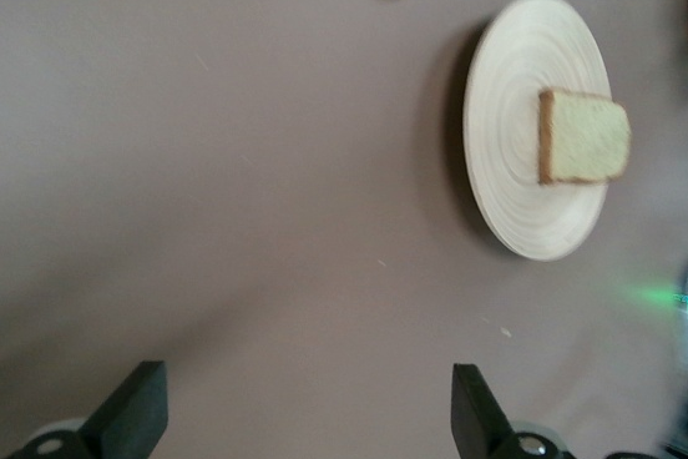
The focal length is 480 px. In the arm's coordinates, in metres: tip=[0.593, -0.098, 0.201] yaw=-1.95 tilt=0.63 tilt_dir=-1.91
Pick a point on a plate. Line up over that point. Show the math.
Plate: at (506, 173)
Spot straight below the gripper: (158, 274)
Gap right in the picture ≈ 0.372 m
Gap up in the picture ≈ 0.053 m
Picture right, in the arm's axes = (cos(yaw), sin(yaw)) = (cos(-1.95), sin(-1.95)) = (-0.370, -0.929)
Picture up, in the arm's axes = (-sin(yaw), cos(yaw)) = (0.929, -0.370)
Move = gap right × picture right + gap up × picture up = 0.372 × (-0.370, -0.929) + 0.053 × (0.929, -0.370) = (-0.088, -0.365) m
Goal = tip + move = (0.593, -0.098) + (-0.088, -0.365) = (0.505, -0.463) m
Distance to move = √((-0.088)² + (-0.365)²) = 0.375 m
Already lined up (within 0.02 m)? 0.375 ≥ 0.02, so no
